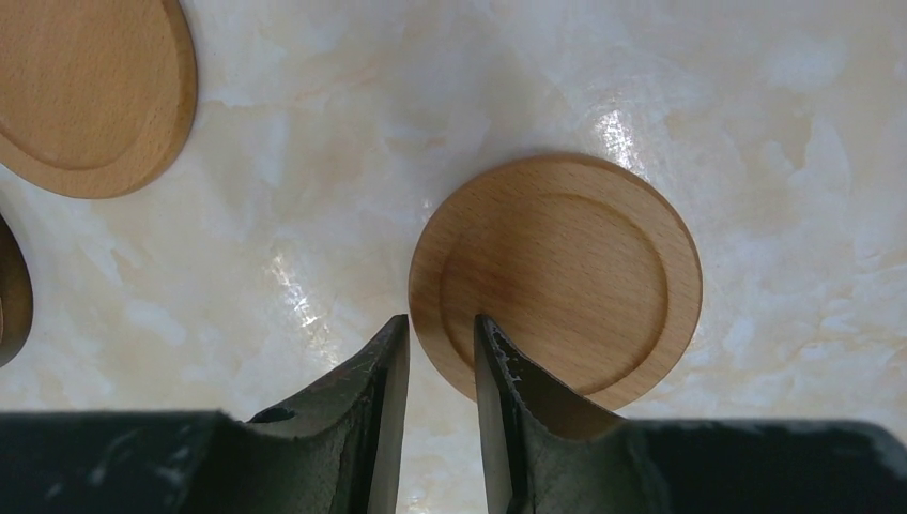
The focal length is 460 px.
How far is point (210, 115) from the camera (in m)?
0.148
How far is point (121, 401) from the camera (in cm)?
19.5
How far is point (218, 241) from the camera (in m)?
0.163
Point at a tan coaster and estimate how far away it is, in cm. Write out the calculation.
Location: (555, 251)
Edges: (412, 267), (700, 290)
Size in the image = √((700 - 412)² + (290 - 267)²) = 289 px
True size ≈ 8.8 cm
Distance from the camera = focal length · true size / size in the image = 460 · 8.8 / 289 = 14.0 cm
